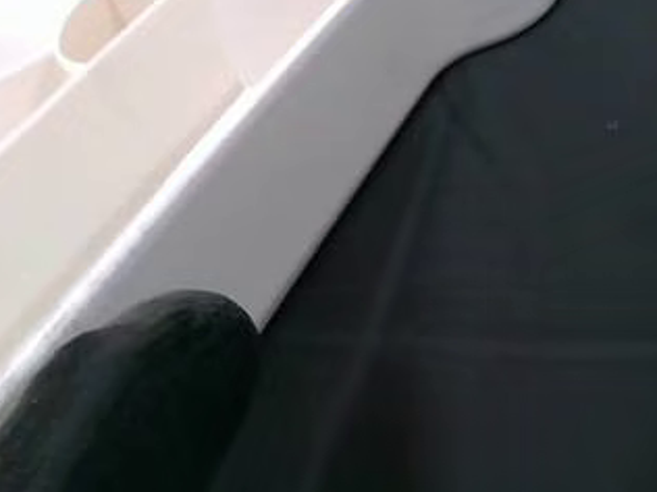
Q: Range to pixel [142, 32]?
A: Estimated at 18.0 centimeters.
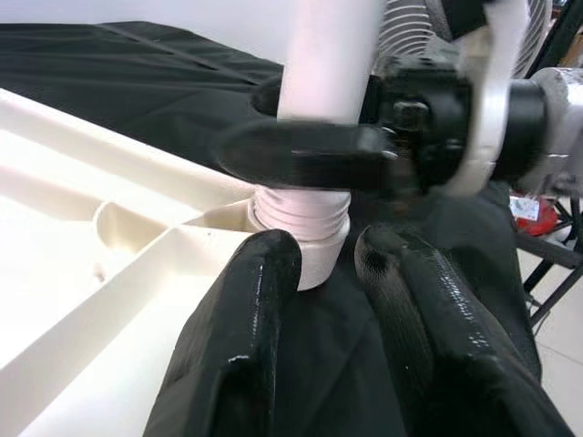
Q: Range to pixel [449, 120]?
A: Estimated at 14.0 centimeters.
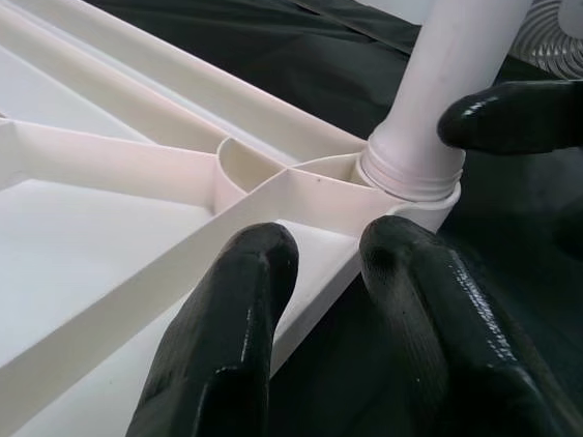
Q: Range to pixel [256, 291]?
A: Estimated at 6.8 centimeters.
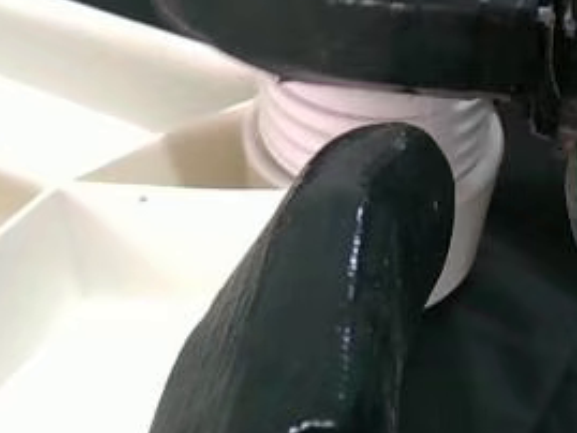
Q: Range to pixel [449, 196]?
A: Estimated at 9.2 centimeters.
